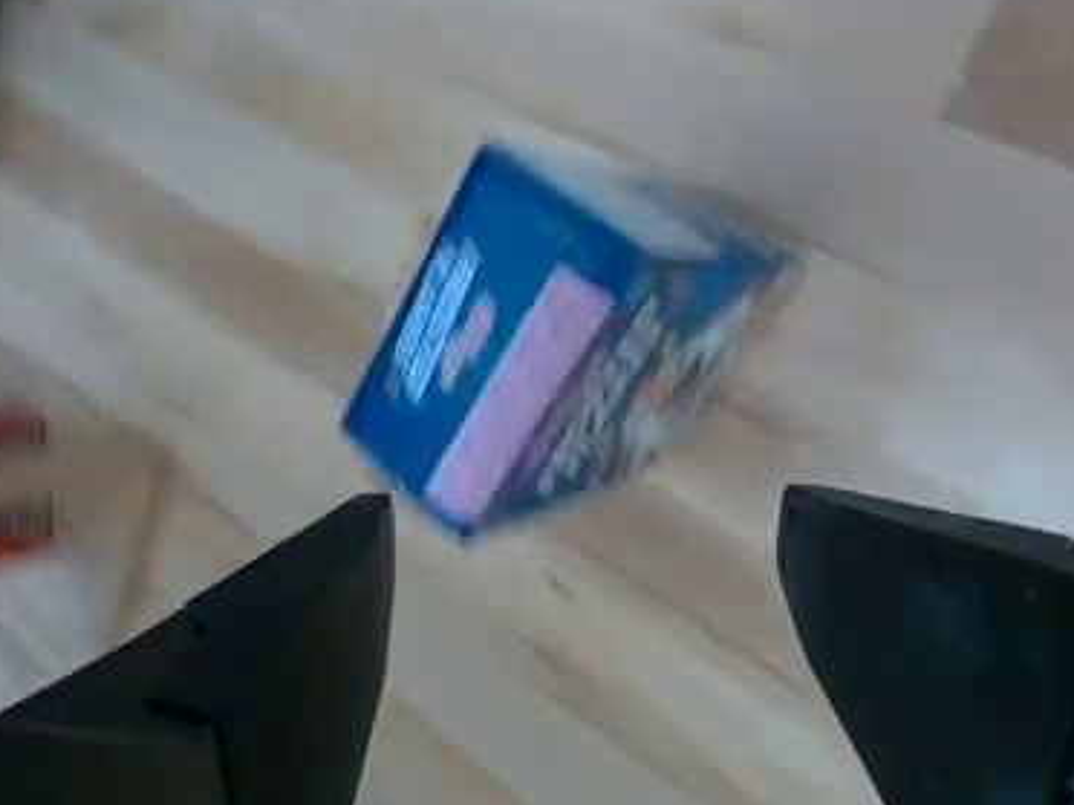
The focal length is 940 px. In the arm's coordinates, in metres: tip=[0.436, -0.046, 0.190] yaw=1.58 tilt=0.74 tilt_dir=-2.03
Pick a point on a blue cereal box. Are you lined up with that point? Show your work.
Blue cereal box: at (593, 278)
Spot straight below the gripper: (977, 418)
Gap right in the picture ≈ -0.038 m
Gap up in the picture ≈ 0.034 m
Picture right, in the arm's axes = (cos(yaw), sin(yaw)) = (cos(1.58), sin(1.58)) = (-0.009, 1.000)
Picture up, in the arm's axes = (-sin(yaw), cos(yaw)) = (-1.000, -0.009)
Move = gap right × picture right + gap up × picture up = -0.038 × (-0.009, 1.000) + 0.034 × (-1.000, -0.009) = (-0.034, -0.038) m
Target = tip + move = (0.436, -0.046) + (-0.034, -0.038) = (0.402, -0.084) m
Distance to move = √((-0.034)² + (-0.038)²) = 0.051 m
Lined up (within 0.02 m)? 0.051 ≥ 0.02, so no
